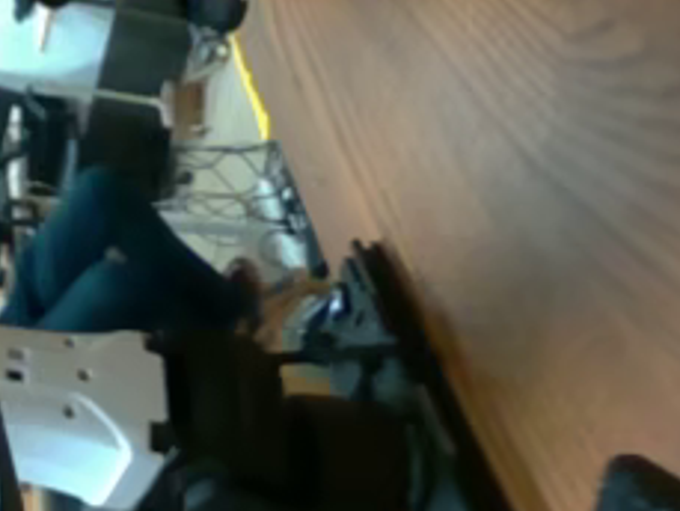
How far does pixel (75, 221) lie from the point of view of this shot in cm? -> 194.7
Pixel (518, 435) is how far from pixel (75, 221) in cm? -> 161.5
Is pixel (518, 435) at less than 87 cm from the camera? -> yep
